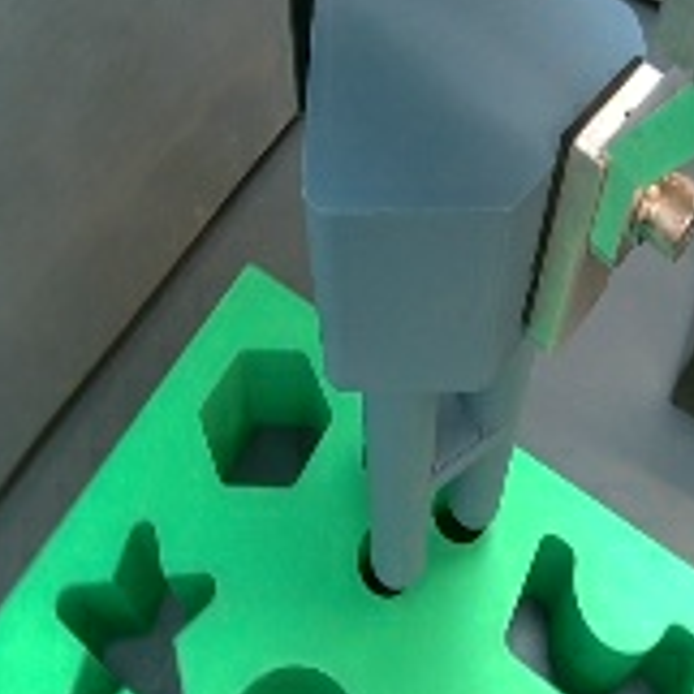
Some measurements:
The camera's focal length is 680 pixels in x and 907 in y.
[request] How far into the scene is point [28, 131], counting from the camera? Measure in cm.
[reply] Roughly 29.9 centimetres from the viewpoint.
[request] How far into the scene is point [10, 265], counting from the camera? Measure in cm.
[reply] Roughly 30.4 centimetres from the viewpoint.
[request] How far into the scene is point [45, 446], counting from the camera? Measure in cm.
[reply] Roughly 33.4 centimetres from the viewpoint.
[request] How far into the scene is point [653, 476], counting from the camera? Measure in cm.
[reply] Roughly 31.4 centimetres from the viewpoint.
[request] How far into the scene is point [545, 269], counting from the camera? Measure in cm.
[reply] Roughly 13.0 centimetres from the viewpoint.
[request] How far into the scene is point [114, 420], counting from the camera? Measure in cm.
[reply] Roughly 33.9 centimetres from the viewpoint.
